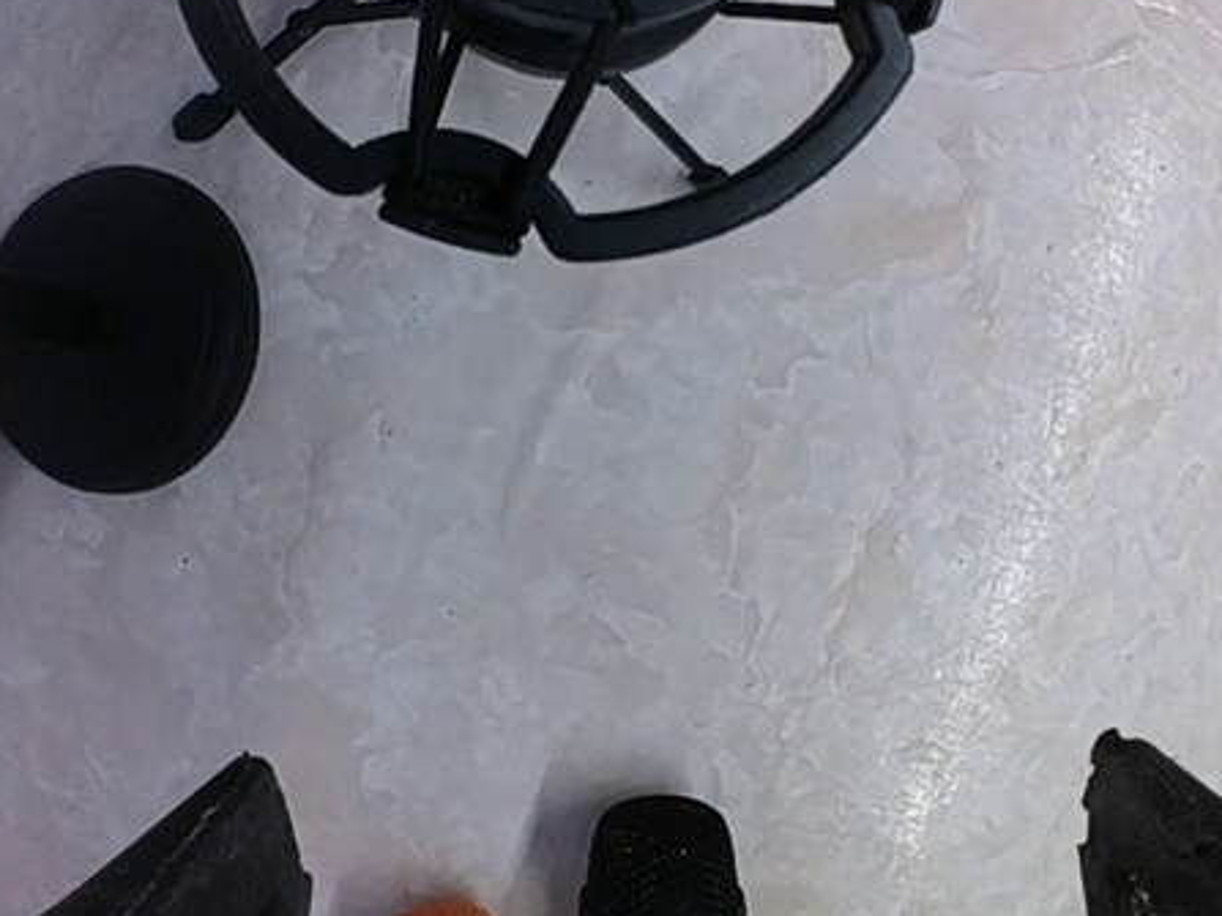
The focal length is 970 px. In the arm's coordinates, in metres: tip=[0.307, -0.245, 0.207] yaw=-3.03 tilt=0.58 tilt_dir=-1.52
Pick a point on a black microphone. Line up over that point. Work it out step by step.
Black microphone: pixel (660, 906)
Spot straight below the gripper: (661, 579)
Offset right in the image ≈ -0.003 m
Offset up in the image ≈ -0.091 m
Image right, in the arm's axes = (cos(yaw), sin(yaw)) = (cos(-3.03), sin(-3.03)) = (-0.994, -0.111)
Image up, in the arm's axes = (-sin(yaw), cos(yaw)) = (0.111, -0.994)
Move = offset right * image right + offset up * image up = -0.003 * (-0.994, -0.111) + (-0.091) * (0.111, -0.994) = (-0.007, 0.091) m
Goal = tip + move = (0.307, -0.245) + (-0.007, 0.091) = (0.300, -0.154) m
Length of the move = sqrt((-0.007)^2 + 0.091^2) = 0.091 m
Lined up to begin with (within 0.02 m)? 0.091 >= 0.02, so no
